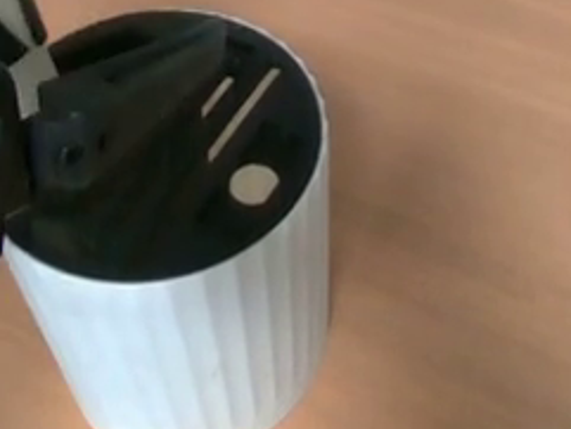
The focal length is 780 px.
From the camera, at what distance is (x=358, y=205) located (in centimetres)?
51.4

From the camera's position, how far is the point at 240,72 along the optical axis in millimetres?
335

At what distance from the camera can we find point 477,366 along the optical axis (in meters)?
0.449

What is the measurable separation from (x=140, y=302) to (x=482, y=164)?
310 mm

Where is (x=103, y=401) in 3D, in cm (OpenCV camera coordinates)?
(-8.8, 8.9, 37.4)

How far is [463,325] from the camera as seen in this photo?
1.523 feet

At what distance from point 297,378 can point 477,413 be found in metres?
0.102

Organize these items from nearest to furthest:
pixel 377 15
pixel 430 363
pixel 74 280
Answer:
pixel 74 280, pixel 430 363, pixel 377 15

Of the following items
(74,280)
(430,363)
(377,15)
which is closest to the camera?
(74,280)

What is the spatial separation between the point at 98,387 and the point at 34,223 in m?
0.104

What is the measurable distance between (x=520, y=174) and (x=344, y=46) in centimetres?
17.0

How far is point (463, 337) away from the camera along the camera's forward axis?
18.11 inches

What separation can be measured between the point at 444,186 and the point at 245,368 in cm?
22.5

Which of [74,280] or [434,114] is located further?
[434,114]

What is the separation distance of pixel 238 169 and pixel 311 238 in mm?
48

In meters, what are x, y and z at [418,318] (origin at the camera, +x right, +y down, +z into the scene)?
(0.077, 0.060, 0.467)

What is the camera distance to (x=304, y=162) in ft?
1.032

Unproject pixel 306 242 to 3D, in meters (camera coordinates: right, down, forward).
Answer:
(0.008, 0.011, 0.334)

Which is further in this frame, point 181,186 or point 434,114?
point 434,114

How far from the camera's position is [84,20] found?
0.633 meters

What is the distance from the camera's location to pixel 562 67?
1.911ft

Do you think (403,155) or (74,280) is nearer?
(74,280)

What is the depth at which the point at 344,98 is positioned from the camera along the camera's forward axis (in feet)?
1.866
